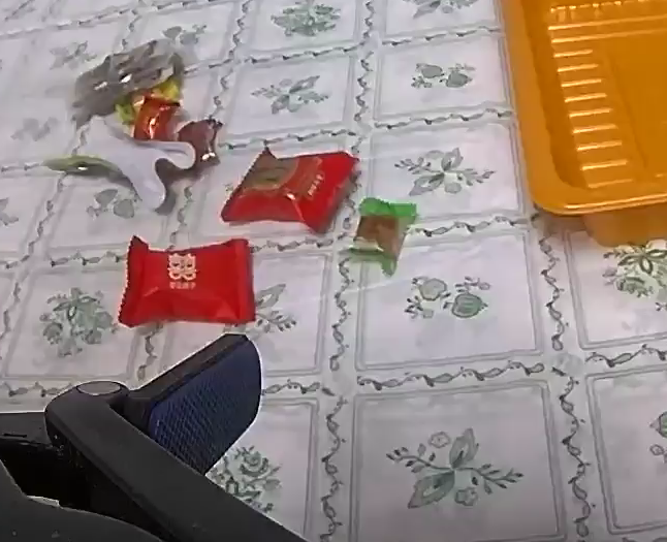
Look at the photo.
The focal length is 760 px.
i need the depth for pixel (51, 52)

24.0 inches, roughly.

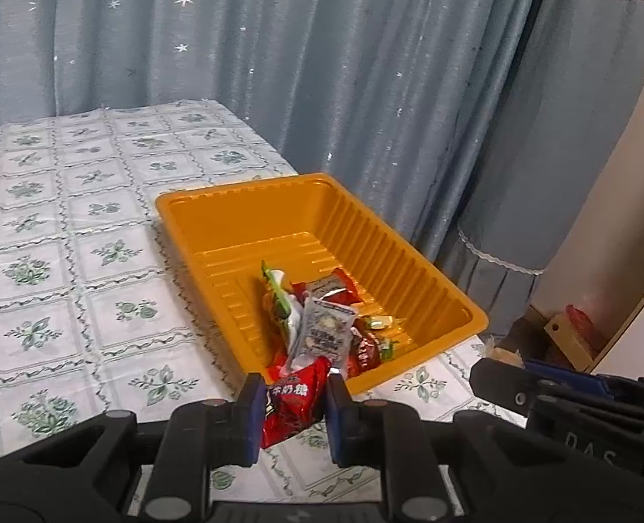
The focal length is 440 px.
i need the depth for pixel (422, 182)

55.5 inches, roughly.

